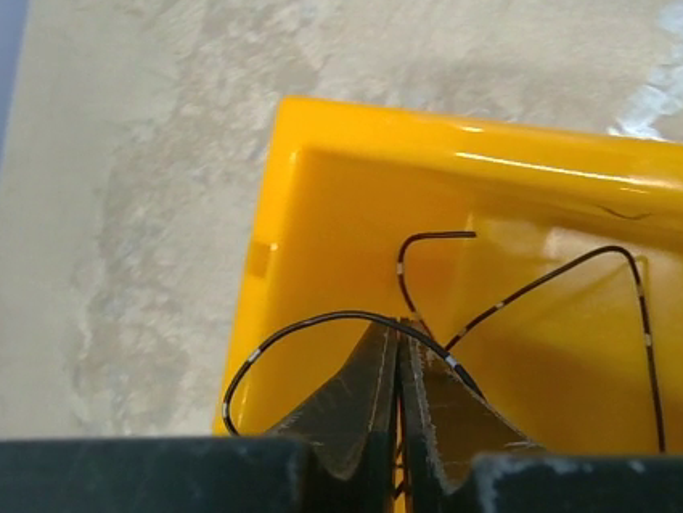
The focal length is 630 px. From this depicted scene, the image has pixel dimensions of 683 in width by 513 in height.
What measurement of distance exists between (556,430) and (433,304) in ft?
0.157

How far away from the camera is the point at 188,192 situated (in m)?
0.273

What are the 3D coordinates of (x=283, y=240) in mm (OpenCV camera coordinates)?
(-12, -3, 135)

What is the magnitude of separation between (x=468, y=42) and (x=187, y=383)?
172 mm

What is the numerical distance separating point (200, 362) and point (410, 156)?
173mm

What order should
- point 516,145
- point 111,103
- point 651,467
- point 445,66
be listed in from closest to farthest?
point 651,467 < point 516,145 < point 445,66 < point 111,103

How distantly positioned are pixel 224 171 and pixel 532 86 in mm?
131

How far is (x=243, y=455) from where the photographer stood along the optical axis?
0.034m

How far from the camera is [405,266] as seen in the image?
0.164 m

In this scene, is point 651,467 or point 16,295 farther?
point 16,295

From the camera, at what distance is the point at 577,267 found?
16.5 cm

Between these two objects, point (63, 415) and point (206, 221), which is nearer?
point (206, 221)

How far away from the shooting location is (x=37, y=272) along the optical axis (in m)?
0.343

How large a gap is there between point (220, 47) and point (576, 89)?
0.154m

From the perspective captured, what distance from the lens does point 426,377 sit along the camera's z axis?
104mm

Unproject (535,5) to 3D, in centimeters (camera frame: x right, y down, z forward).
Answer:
(5.8, -7.5, 18.3)

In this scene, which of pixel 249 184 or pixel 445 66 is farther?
pixel 249 184

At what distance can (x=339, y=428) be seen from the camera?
0.275 feet

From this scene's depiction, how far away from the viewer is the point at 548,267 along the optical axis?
17.0cm

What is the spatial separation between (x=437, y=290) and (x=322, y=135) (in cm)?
6.8

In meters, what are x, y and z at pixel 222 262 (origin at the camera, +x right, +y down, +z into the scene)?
(-0.047, 0.003, 0.258)

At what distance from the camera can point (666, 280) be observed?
0.152 metres

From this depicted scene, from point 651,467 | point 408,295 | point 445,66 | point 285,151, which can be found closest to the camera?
point 651,467
